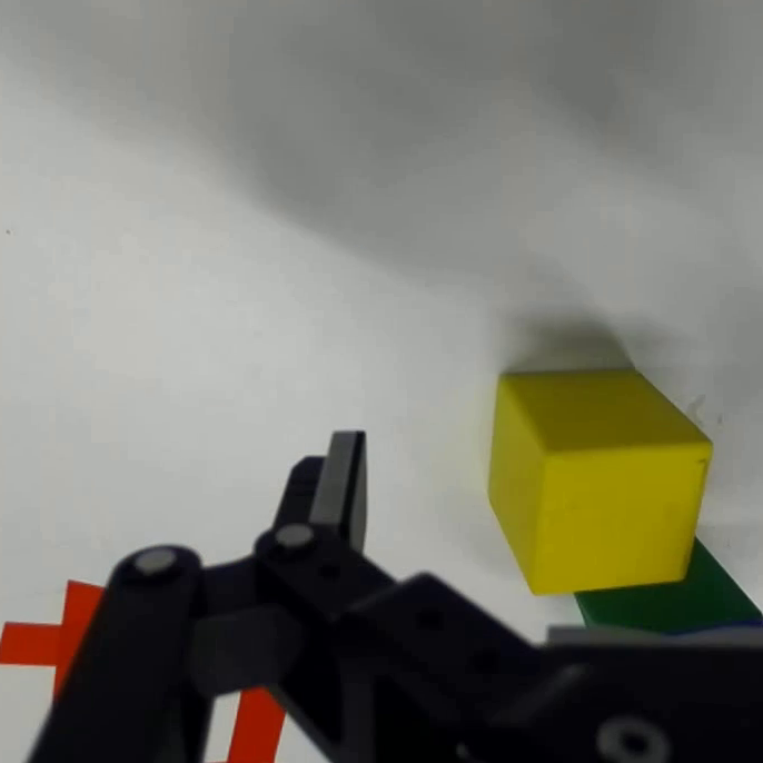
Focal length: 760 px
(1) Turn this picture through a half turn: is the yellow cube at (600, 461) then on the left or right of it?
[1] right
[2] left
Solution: [2]
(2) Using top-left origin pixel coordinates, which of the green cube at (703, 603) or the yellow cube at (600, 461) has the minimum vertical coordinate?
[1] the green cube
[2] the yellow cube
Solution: [2]
